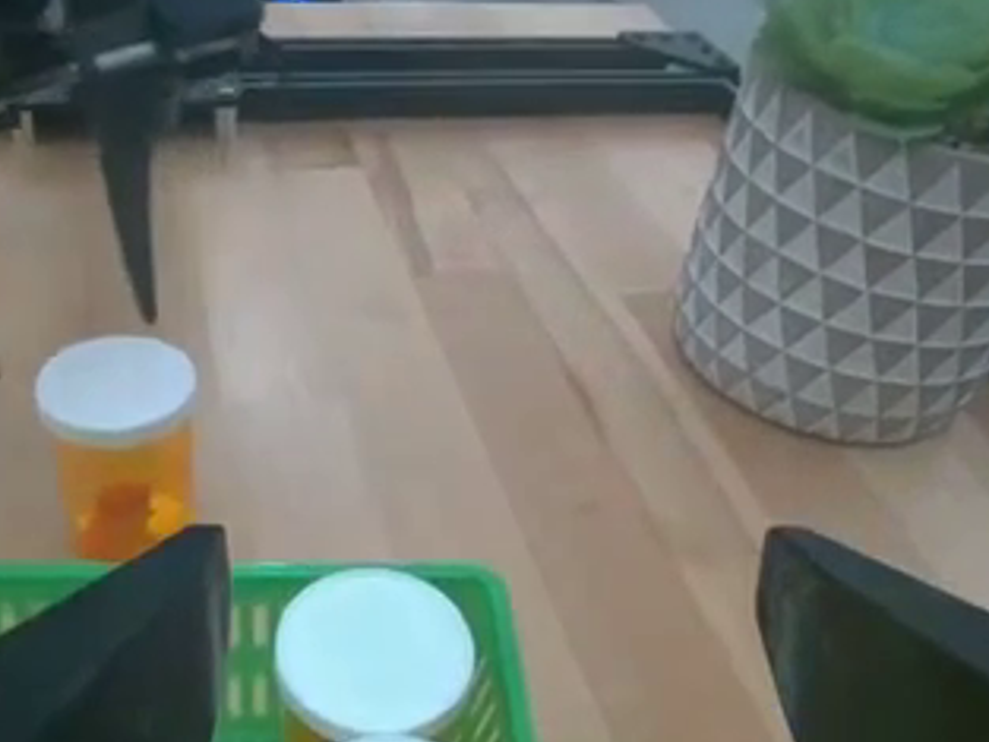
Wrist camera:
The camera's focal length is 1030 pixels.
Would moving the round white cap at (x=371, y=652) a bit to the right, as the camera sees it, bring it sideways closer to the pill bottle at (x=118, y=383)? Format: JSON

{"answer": "no"}

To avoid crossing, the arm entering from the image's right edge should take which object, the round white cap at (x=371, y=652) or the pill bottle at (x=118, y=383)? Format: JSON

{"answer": "the round white cap"}

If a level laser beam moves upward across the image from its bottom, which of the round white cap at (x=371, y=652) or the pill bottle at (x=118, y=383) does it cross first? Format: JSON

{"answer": "the round white cap"}

